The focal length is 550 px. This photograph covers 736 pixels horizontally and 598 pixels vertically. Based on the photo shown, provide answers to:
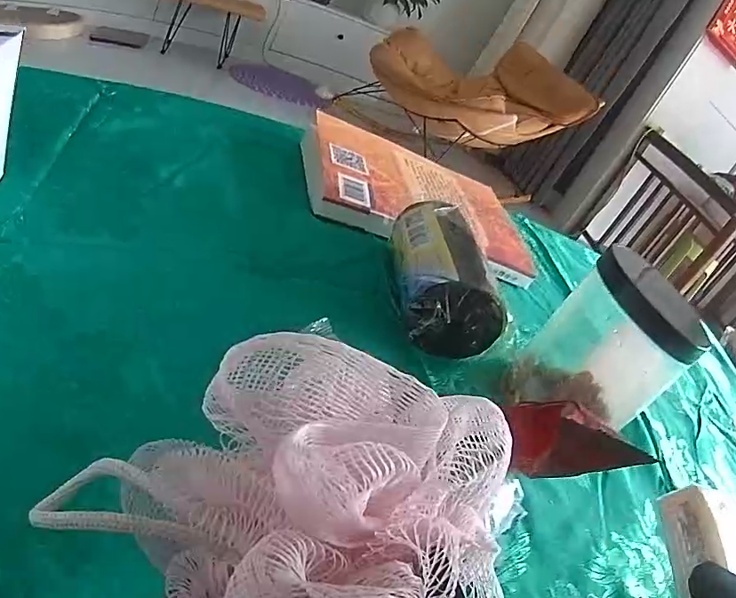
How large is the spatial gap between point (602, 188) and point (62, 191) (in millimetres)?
2588

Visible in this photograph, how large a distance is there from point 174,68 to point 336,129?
1961mm

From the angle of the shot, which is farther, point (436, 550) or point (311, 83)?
point (311, 83)

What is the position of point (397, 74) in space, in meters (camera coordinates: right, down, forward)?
(0.124, -0.851, 1.938)

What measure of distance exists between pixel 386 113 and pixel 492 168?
0.67 meters

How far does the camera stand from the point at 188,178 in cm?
37.7

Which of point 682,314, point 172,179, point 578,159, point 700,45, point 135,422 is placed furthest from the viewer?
point 578,159

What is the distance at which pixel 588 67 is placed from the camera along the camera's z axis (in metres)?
2.48

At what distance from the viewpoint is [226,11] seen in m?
2.29

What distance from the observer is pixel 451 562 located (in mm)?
99

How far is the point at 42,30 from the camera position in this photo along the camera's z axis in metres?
1.90

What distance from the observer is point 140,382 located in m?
0.23

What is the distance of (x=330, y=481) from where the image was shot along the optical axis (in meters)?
0.10

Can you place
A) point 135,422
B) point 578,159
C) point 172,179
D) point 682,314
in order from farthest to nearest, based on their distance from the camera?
point 578,159 > point 172,179 > point 682,314 > point 135,422

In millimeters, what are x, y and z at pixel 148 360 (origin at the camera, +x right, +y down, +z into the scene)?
(-101, 26, 237)

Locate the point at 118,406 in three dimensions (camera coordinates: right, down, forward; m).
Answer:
(-0.105, 0.042, 0.210)

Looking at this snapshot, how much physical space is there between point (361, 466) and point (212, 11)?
270.0 cm

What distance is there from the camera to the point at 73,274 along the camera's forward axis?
0.26 metres

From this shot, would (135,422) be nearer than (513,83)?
Yes

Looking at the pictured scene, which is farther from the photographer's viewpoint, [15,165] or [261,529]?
[15,165]

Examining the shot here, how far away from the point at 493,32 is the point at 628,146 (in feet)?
3.23

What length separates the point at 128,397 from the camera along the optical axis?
0.710 ft

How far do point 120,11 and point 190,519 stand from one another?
9.224 ft
